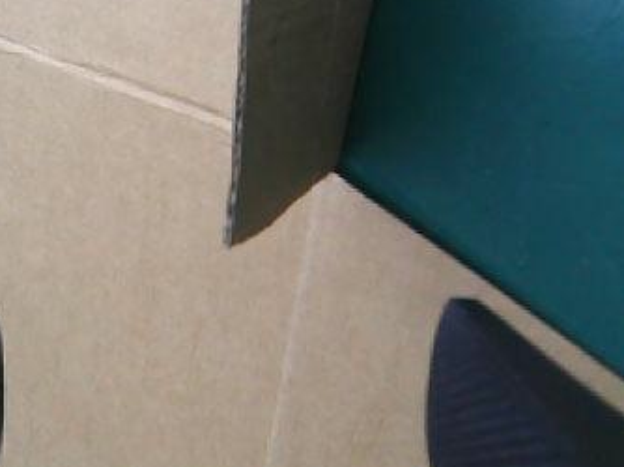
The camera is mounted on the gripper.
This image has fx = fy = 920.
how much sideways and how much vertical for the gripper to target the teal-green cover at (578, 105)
right 8.3 centimeters, up 0.4 centimeters
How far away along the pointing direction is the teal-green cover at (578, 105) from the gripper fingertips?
approximately 9.2 centimeters
